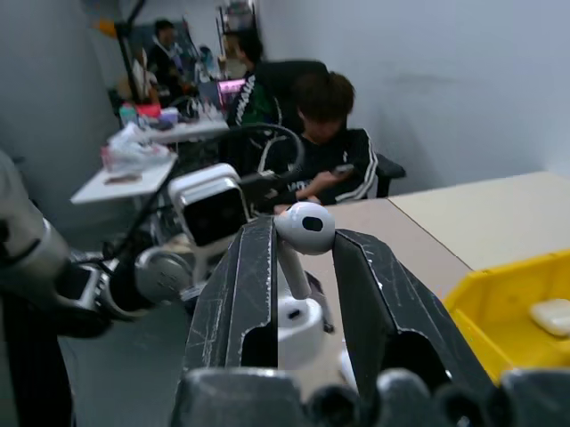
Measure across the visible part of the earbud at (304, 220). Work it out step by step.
Physical span: about 1.6 cm
Edge pixels: (304, 202), (304, 253)
Span in the image = 253 - 202 = 51 px
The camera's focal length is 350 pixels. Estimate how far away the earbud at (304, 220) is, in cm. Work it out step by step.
Distance = focal length * physical span / span in the image = 350 * 1.6 / 51 = 11.0 cm
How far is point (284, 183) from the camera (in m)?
0.246
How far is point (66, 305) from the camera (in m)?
0.329
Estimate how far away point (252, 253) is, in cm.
7.6
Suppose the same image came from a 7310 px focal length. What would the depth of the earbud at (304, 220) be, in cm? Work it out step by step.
Distance = focal length * physical span / span in the image = 7310 * 1.6 / 51 = 229.3 cm
